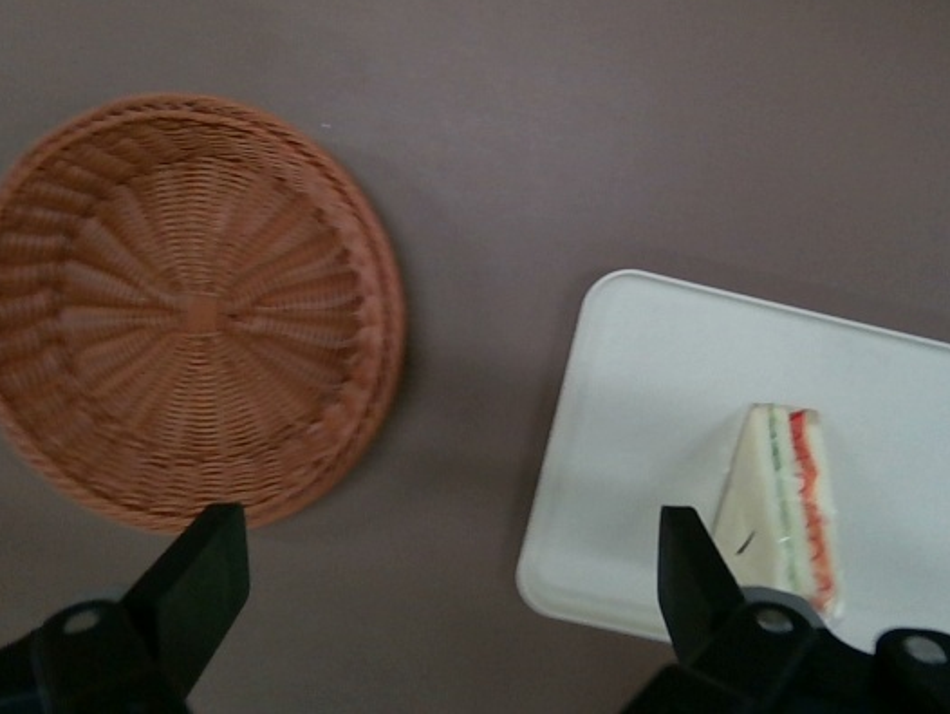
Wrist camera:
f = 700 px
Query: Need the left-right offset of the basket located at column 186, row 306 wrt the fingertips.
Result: left 21.7 centimetres
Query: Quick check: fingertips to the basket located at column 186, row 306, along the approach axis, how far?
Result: 33.9 centimetres
